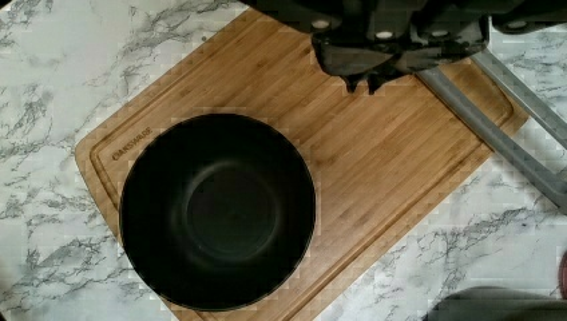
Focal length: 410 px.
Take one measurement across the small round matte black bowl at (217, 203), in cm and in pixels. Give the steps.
Real span ≈ 16.7 cm
Edges: (121, 212), (314, 212)
Span in the image = 314 - 121 = 193 px
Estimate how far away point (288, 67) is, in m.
0.452
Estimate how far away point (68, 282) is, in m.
0.427
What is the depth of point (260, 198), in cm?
42.0
